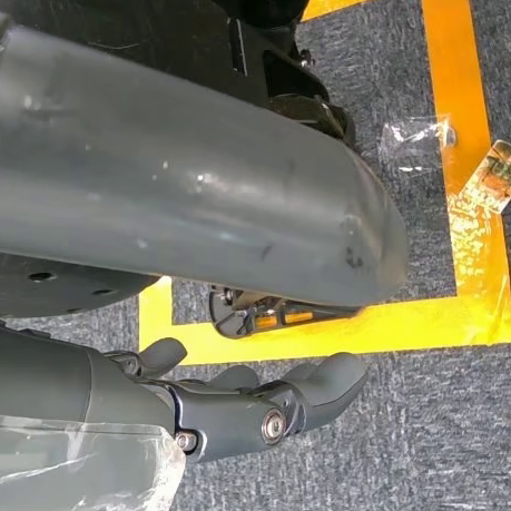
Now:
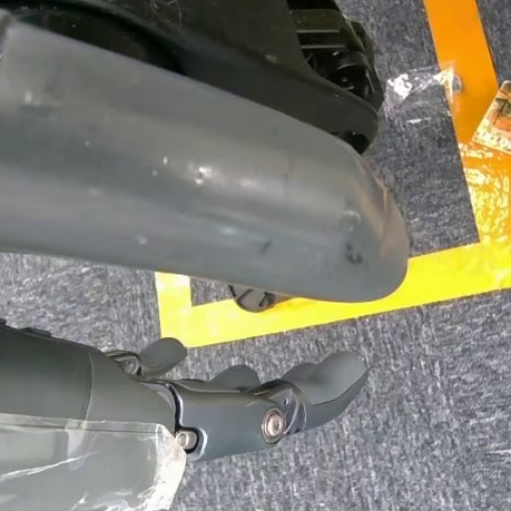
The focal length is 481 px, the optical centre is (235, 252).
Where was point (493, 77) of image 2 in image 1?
[487, 135]
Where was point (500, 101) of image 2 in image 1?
[491, 160]
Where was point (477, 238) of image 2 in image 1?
[454, 292]
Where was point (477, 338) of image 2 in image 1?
[443, 391]
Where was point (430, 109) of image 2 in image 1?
[422, 159]
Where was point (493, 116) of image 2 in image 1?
[483, 173]
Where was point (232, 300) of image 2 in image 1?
[211, 324]
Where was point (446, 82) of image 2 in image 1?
[441, 135]
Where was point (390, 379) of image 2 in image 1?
[356, 420]
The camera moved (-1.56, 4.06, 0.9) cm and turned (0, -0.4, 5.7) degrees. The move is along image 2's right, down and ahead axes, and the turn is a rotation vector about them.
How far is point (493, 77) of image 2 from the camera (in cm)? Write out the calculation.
In image 1: (487, 135)
Lens distortion: small
With the camera's turn undone = (487, 135) rotated by (0, 0.4, -5.7) degrees = (478, 110)
Shift in y = 110 - 77 = 33 px
Pixels from centre = 110 - 252 = -142 px
Depth = (focal length × move down - pixels from centre × move ahead) / shift = (481 × 4.06 - (-142) × 0.9) / 33 = (1952.86 - (-127.8)) / 33 = 2080.66 / 33 = 63.1 cm
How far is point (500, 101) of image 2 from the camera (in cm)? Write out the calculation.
In image 1: (491, 160)
Lens distortion: small
With the camera's turn undone = (491, 160) rotated by (0, 0.4, -5.7) degrees = (485, 134)
Shift in y = 134 - 101 = 33 px
Pixels from centre = 134 - 252 = -118 px
Depth = (focal length × move down - pixels from centre × move ahead) / shift = (481 × 4.06 - (-118) × 0.9) / 33 = (1952.86 - (-106.2)) / 33 = 2059.06 / 33 = 62.4 cm
